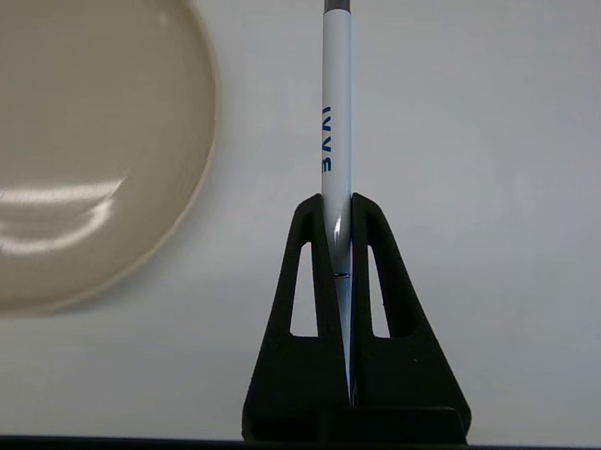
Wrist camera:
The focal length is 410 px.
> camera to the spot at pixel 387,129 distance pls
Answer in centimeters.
29.1 centimeters
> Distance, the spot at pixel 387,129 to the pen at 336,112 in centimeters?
16.1 centimeters
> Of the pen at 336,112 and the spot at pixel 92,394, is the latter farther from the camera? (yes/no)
Yes
